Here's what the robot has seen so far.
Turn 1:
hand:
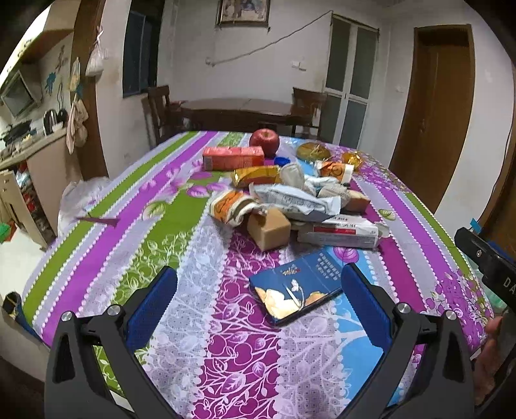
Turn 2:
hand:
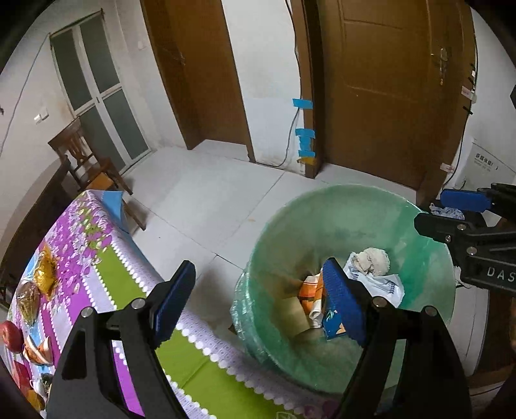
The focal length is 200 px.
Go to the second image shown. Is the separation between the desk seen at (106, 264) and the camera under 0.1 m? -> no
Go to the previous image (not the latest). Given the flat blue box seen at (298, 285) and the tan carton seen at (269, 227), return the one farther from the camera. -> the tan carton
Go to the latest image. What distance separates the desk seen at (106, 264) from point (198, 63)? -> ~1.855 m
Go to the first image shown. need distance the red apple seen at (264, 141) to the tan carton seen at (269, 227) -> ~0.316 m
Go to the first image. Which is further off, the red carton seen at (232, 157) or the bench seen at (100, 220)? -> the red carton
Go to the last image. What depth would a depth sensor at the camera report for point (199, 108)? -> ~1.791 m
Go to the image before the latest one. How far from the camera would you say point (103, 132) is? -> ~1.080 m
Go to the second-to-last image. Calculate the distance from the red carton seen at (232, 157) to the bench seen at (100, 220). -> ~0.288 m
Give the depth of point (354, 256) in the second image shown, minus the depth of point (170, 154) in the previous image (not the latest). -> -0.184 m
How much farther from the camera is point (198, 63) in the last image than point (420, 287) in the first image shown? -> 1.150 m
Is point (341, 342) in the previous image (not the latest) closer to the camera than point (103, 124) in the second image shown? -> yes
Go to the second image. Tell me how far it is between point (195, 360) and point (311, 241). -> ~0.235 m
